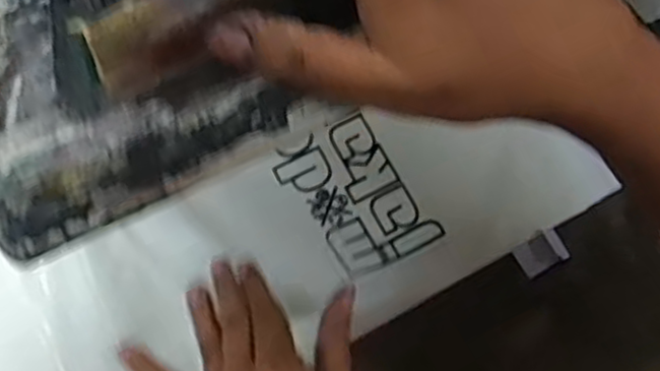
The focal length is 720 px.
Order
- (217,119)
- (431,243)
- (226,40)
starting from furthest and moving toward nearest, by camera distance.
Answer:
1. (431,243)
2. (217,119)
3. (226,40)

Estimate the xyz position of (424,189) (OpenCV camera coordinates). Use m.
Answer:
(0.081, 0.003, 0.597)

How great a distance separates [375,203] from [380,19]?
0.362m

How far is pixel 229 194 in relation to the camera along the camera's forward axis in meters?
0.589

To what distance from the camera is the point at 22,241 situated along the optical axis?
261 millimetres

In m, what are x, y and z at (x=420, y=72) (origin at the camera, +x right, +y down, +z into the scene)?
(0.032, -0.040, 0.246)

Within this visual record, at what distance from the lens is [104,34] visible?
25.0 cm

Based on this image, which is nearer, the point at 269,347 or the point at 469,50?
the point at 469,50

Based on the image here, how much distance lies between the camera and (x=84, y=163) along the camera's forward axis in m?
0.256

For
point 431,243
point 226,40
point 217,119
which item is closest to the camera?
point 226,40

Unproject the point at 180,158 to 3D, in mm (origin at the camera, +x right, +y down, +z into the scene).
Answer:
(-53, -10, 267)

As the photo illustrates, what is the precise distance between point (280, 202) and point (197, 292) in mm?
127

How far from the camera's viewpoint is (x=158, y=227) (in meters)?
0.537

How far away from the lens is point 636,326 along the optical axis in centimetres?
64.5

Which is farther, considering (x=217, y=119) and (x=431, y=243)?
(x=431, y=243)

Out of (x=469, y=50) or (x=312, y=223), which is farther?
(x=312, y=223)

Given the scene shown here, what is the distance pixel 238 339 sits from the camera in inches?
17.72

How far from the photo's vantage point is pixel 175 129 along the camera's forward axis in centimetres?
26.1

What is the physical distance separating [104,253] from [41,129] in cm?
30.2

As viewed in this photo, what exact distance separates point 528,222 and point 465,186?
0.195 ft

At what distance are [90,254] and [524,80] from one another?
0.418m

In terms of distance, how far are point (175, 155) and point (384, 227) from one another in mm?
339

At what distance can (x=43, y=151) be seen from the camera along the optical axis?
268 mm
